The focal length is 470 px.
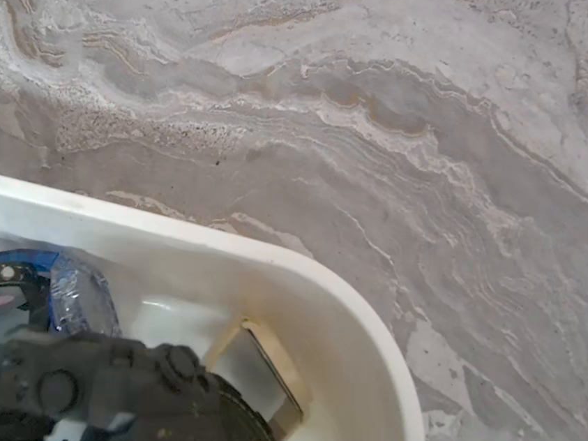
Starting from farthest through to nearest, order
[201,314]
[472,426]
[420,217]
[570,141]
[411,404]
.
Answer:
1. [570,141]
2. [420,217]
3. [472,426]
4. [201,314]
5. [411,404]

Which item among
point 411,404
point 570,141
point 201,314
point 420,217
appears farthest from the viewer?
point 570,141

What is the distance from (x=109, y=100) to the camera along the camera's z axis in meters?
0.213

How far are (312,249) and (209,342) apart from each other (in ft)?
0.205

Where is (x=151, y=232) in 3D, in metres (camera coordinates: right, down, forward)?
(-0.044, 0.004, 0.137)

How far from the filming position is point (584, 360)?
8.98 inches

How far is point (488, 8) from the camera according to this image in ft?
0.890

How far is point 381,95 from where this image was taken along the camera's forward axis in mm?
244

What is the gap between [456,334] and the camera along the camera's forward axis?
0.219 metres

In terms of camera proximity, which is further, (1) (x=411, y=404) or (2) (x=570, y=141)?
(2) (x=570, y=141)

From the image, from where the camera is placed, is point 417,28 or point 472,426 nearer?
point 472,426

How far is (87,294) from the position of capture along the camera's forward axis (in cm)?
15.0

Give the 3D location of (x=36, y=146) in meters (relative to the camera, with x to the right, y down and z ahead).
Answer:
(-0.120, -0.033, 0.199)

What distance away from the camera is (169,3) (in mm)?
235

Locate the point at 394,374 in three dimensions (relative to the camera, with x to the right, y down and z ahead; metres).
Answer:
(0.026, 0.040, 0.138)

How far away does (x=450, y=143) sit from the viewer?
24.4 cm

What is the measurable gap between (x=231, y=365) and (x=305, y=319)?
3.3cm

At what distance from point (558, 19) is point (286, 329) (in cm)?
21.6

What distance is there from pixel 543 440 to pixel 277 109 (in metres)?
0.172

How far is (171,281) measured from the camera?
0.542ft

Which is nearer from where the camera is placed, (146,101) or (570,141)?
(146,101)

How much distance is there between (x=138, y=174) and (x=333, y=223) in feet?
0.298

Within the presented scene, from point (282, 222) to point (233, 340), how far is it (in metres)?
0.064
